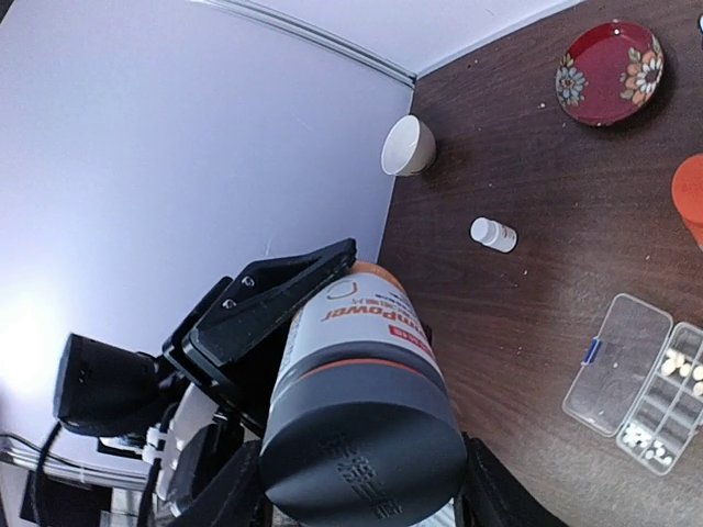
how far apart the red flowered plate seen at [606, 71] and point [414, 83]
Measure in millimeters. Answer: 539
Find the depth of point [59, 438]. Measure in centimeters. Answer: 52.2
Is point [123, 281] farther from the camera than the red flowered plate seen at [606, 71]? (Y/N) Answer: Y
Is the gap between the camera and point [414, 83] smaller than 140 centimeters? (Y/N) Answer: Y
